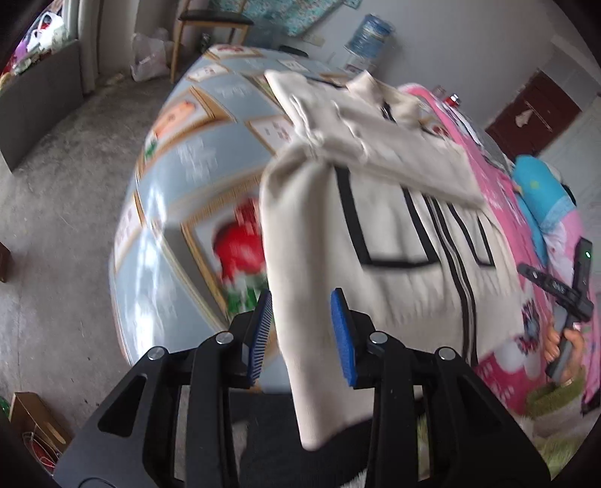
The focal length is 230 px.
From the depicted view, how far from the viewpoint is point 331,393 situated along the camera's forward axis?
13.9 cm

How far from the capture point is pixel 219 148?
0.680 ft

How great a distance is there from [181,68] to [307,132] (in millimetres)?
1459

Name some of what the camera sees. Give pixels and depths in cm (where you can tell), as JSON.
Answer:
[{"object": "cardboard box", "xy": [33, 424]}, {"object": "patterned worktop", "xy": [195, 176], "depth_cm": 18.4}]

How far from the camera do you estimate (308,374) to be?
13.9cm

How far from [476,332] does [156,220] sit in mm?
394

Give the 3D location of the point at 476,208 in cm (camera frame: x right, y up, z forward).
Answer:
(35.9, 6.4, 37.4)

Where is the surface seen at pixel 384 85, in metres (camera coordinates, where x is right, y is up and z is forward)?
(0.190, 0.356, 0.425)

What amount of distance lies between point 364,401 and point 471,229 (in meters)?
0.34

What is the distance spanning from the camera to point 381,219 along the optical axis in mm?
239

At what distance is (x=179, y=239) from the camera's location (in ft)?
0.51

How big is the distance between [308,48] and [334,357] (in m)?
2.09

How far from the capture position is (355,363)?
0.221ft

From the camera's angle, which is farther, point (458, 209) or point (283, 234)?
point (458, 209)

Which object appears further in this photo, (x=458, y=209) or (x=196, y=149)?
(x=458, y=209)

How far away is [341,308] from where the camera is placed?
0.10 metres

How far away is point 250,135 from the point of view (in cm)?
23.2

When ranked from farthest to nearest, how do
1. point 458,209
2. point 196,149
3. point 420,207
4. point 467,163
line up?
point 467,163, point 458,209, point 420,207, point 196,149
